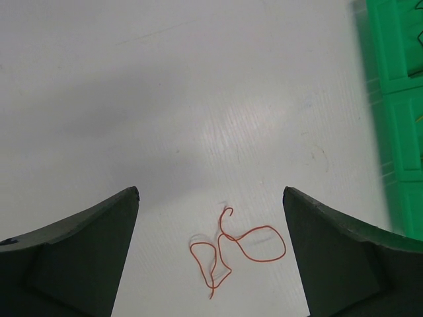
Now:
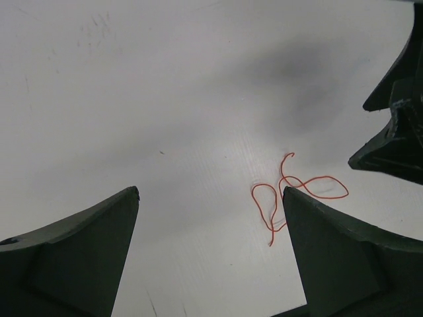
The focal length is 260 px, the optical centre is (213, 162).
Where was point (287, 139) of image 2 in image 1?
[225, 191]
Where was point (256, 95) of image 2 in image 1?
[191, 147]
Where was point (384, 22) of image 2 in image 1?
[324, 66]
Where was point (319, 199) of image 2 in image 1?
[259, 248]
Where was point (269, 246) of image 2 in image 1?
[209, 298]
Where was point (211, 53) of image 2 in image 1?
[138, 99]
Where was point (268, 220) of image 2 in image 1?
[208, 274]
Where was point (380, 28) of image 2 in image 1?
[320, 71]
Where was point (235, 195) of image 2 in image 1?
[173, 253]
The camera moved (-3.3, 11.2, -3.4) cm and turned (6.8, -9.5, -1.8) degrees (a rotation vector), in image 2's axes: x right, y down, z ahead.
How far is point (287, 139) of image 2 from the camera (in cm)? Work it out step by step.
Match in image 1: (225, 191)
Lens distortion: small
Corrected for the turn = (225, 191) rotated by (-6.8, 9.5, 1.8) degrees = (268, 225)
Shift in y = 225 - 139 = 86 px
Pixels from centre = 225 - 162 = 63 px
Depth = (focal length · move down - pixels from centre · move ahead) / shift = (260 · 11.2 - 63 · (-3.4)) / 86 = (2912 - (-214.2)) / 86 = 3126.2 / 86 = 36.4 cm
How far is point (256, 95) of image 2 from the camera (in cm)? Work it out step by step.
Match in image 1: (191, 147)
Lens distortion: small
Corrected for the turn = (191, 147) rotated by (-6.8, 9.5, 1.8) degrees = (234, 178)
Shift in y = 178 - 95 = 83 px
Pixels from centre = 178 - 162 = 16 px
Depth = (focal length · move down - pixels from centre · move ahead) / shift = (260 · 11.2 - 16 · (-3.4)) / 83 = (2912 - (-54.4)) / 83 = 2966.4 / 83 = 35.7 cm
